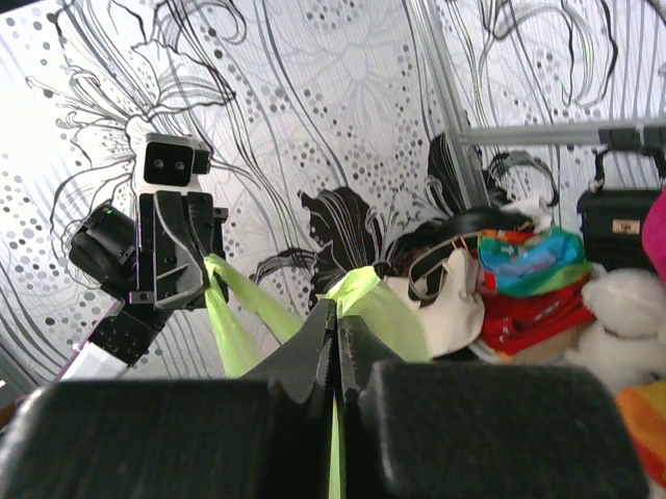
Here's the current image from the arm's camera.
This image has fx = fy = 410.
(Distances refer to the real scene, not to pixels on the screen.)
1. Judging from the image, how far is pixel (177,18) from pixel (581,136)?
73.7 centimetres
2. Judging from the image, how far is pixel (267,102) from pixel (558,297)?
68.2 centimetres
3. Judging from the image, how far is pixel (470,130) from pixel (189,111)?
61.5 centimetres
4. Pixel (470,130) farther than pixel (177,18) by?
21.9 centimetres
